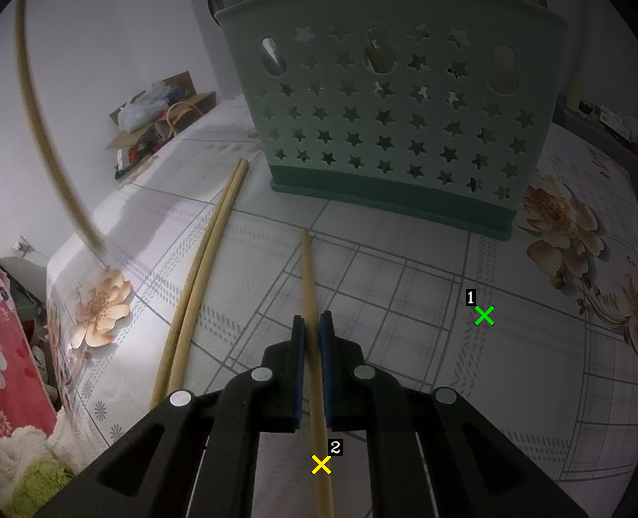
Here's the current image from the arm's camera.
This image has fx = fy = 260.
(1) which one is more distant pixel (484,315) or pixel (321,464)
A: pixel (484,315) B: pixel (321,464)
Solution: A
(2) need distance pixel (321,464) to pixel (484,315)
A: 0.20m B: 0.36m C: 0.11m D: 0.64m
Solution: C
